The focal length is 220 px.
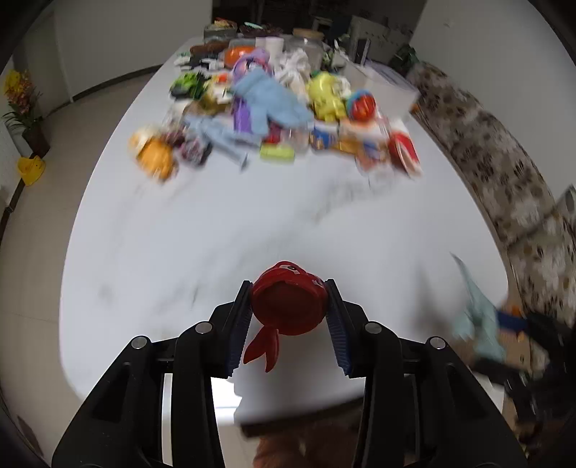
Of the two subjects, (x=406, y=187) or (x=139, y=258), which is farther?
(x=406, y=187)

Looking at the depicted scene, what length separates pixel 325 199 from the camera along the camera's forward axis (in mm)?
311

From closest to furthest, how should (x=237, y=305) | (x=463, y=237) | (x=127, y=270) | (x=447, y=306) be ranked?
(x=237, y=305), (x=127, y=270), (x=447, y=306), (x=463, y=237)

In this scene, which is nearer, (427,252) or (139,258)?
(139,258)

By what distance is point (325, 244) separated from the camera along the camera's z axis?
10.80 inches

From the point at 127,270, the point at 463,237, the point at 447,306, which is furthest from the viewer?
the point at 463,237

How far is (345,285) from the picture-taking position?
251 millimetres

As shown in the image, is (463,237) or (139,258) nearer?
(139,258)

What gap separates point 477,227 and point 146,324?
0.604 metres

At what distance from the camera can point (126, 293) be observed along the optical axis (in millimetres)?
197

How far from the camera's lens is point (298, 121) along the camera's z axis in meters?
0.322

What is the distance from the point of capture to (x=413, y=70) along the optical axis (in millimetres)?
1286

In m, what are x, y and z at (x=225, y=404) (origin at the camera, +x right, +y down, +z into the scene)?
(-0.064, 0.168, 0.165)

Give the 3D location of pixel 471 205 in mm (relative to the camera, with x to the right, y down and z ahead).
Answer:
(435, -69, 398)

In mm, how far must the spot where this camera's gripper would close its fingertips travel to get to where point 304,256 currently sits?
133

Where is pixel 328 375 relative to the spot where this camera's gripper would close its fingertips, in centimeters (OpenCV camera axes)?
(4.0, 11.3, 6.5)

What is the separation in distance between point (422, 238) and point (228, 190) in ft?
0.996

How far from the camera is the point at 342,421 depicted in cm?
16.9

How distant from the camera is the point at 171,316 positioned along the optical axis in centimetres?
19.9

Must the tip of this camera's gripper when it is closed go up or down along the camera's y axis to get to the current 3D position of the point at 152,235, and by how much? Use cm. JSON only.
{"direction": "up", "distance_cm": 3.2}

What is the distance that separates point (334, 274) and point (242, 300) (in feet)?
0.571

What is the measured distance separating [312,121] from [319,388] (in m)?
0.386

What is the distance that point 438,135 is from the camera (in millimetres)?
1270

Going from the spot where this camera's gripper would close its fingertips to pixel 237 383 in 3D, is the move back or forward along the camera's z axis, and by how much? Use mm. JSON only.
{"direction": "forward", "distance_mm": 48}

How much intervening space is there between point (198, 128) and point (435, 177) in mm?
482

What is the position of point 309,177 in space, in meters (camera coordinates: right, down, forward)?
(0.029, -0.086, 0.329)

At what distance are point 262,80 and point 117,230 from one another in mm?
314
